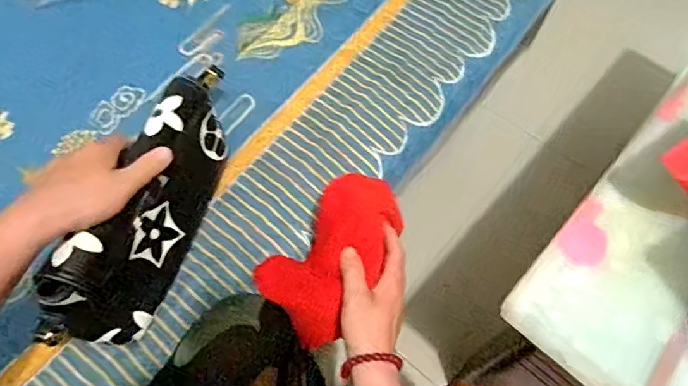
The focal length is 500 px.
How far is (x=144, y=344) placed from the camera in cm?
54.5

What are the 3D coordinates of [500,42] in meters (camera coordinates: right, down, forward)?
(0.238, -0.229, 0.756)

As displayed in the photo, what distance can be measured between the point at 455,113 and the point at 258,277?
15.09 inches

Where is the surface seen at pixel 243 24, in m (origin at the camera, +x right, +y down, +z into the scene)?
(-0.151, -0.252, 0.750)

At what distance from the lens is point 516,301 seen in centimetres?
49.3

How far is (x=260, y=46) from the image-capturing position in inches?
29.02

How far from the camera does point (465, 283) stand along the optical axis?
3.378 feet

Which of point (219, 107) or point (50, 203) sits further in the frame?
point (219, 107)

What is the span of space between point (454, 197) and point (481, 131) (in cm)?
18.3

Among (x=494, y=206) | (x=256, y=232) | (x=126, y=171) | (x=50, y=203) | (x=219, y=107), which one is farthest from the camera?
(x=494, y=206)

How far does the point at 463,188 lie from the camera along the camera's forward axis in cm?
111.9

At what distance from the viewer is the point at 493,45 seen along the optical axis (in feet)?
2.454

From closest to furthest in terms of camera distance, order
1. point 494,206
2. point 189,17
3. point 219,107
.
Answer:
point 219,107 → point 189,17 → point 494,206

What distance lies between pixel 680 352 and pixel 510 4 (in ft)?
1.814

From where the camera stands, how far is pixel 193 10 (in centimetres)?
76.2

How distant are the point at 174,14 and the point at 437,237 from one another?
654 millimetres

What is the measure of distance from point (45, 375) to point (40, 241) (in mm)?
211

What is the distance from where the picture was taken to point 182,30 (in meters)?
0.753

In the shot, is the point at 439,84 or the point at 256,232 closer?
the point at 256,232

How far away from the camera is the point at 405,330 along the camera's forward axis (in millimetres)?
993

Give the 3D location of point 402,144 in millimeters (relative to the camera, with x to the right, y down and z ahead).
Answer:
(79, -65, 672)
